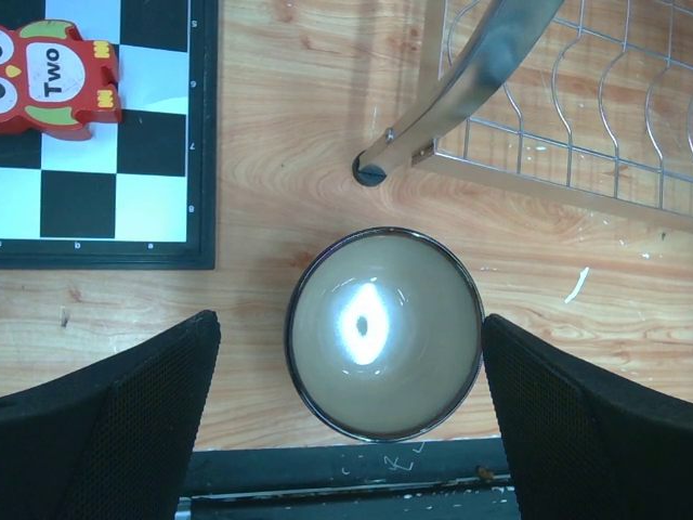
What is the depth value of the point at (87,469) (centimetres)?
7.6
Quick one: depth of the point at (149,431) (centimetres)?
9.9
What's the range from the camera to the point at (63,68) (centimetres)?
22.7
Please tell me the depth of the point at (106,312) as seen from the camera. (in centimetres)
26.2
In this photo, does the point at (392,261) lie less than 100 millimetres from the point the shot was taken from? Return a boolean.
False
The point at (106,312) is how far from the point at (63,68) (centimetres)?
12.7
